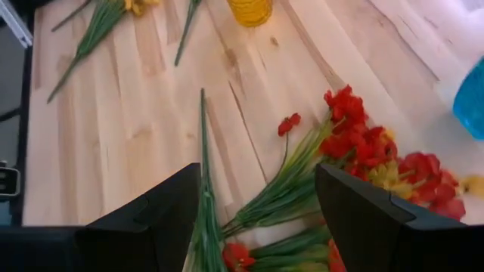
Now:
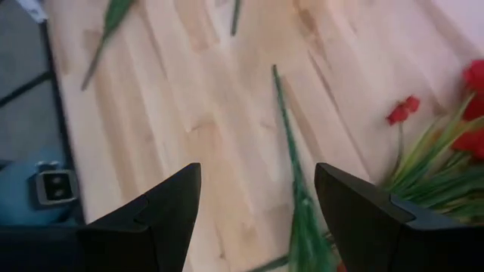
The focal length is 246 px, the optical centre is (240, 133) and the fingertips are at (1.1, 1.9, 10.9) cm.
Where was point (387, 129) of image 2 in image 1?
[279, 138]
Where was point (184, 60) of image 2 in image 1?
[135, 83]
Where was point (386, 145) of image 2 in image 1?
[278, 151]
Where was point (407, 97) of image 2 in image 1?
[292, 114]
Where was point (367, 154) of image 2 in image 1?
[262, 158]
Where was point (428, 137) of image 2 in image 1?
[303, 145]
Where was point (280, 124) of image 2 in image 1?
[200, 134]
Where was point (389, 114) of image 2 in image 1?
[278, 127]
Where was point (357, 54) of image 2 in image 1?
[263, 83]
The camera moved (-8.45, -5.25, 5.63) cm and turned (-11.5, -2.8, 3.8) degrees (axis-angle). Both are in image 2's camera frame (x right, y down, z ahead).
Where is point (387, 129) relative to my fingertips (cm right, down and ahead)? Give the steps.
Match in image 1: (279, 138)
Lens distortion: small
With the camera's turn undone = (279, 138) rotated by (11.5, 2.8, -3.8) degrees = (291, 85)
Parallax in x = 291 - 387 = -96 px
Pixels from centre = 291 - 240 = 51 px
Depth = (focal length × move right - pixels from centre × move ahead) / parallax = (246 × (-8.45) - 51 × 5.63) / (-96) = (-2078.7 - 287.13) / (-96) = -2365.83 / (-96) = 24.6 cm
Right of the camera = (x - centre x) × depth / focal length = (387 - 240) × 24.6 / 246 = 14.7 cm
Down from the camera = (y - centre y) × depth / focal length = (129 - 133) × 24.6 / 246 = -0.4 cm
Offset = (right, down, depth) - fingertips = (14.7, -0.4, 24.6) - (1.1, 1.9, 10.9) = (13.6, -2.3, 13.7) cm
Between the fingers? no
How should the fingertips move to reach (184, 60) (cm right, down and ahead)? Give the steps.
Match in image 1: (135, 83)
Lens distortion: small
With the camera's turn undone = (135, 83) rotated by (11.5, 2.8, -3.8) degrees = (138, 38)
Parallax in x = 138 - 184 = -46 px
Pixels from centre = 138 - 240 = -102 px
Depth = (focal length × move right - pixels from centre × move ahead) / parallax = (246 × (-8.45) - (-102) × 5.63) / (-46) = (-2078.7 - (-574.26)) / (-46) = -1504.44 / (-46) = 32.7 cm
Right of the camera = (x - centre x) × depth / focal length = (184 - 240) × 32.7 / 246 = -7.4 cm
Down from the camera = (y - centre y) × depth / focal length = (60 - 133) × 32.7 / 246 = -9.7 cm
Offset = (right, down, depth) - fingertips = (-7.4, -9.7, 32.7) - (1.1, 1.9, 10.9) = (-8.5, -11.6, 21.8) cm
Between the fingers? no
